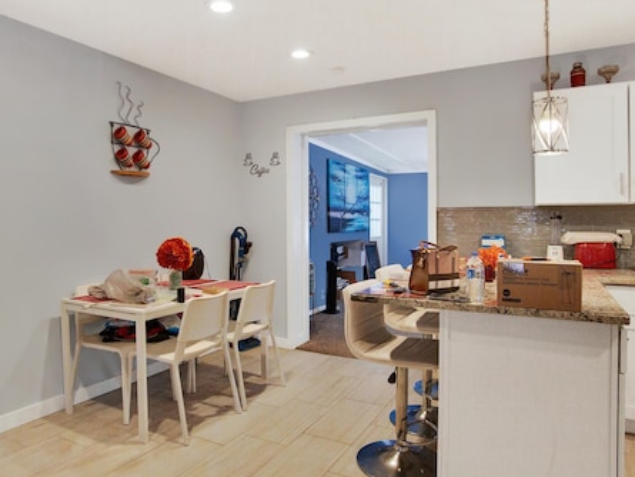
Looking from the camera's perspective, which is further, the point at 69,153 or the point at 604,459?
the point at 69,153

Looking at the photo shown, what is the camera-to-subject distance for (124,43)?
3127 mm

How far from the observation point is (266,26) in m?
2.93

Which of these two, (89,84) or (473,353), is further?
(89,84)

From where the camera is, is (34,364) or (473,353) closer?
(473,353)

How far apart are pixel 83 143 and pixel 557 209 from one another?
3.47 meters

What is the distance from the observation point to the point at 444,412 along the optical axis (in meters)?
2.05

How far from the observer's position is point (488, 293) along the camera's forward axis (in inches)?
88.6

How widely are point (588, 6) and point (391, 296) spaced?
210cm

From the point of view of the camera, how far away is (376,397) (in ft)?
11.0

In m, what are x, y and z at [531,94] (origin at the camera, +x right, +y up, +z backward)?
(1.60, 1.08, -3.58)

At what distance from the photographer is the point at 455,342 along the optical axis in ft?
6.63

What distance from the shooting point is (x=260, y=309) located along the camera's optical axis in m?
3.30

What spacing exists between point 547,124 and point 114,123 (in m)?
2.86

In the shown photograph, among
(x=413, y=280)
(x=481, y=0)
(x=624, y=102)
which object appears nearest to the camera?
(x=413, y=280)

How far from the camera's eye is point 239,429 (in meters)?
2.83

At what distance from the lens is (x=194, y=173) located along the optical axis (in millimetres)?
4152

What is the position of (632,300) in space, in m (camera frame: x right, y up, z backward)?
(1.80, -0.35, -2.82)

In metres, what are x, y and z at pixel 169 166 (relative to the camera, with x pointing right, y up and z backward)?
(-1.27, 0.62, -3.88)

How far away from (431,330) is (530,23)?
6.66ft

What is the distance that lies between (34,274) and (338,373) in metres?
2.39

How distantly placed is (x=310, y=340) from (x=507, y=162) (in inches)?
101

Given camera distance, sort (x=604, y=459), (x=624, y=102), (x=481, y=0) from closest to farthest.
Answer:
(x=604, y=459) < (x=481, y=0) < (x=624, y=102)
